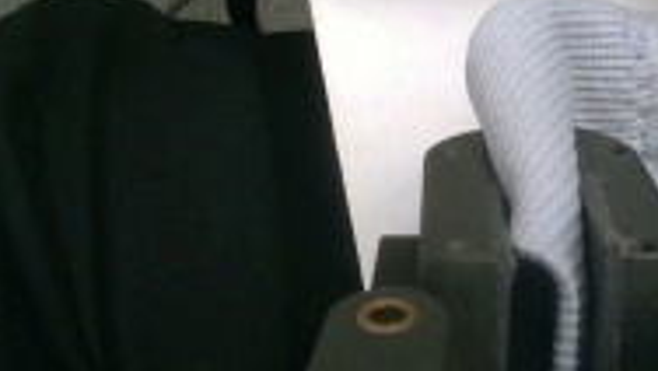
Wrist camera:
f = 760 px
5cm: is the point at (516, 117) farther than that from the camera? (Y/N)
Y
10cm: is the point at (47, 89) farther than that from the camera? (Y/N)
Y
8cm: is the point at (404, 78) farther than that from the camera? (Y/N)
Y
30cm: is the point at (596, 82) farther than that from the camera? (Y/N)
N
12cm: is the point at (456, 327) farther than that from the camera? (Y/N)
N
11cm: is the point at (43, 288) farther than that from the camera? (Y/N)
Y
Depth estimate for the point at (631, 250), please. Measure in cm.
roughly 7.2cm
